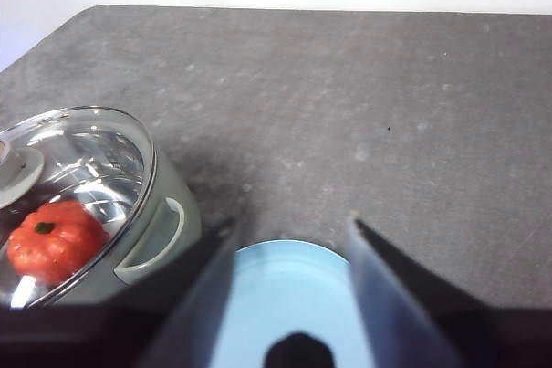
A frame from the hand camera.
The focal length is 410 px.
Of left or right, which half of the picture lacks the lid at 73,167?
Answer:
right
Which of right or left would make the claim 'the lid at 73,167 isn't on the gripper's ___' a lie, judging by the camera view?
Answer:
left
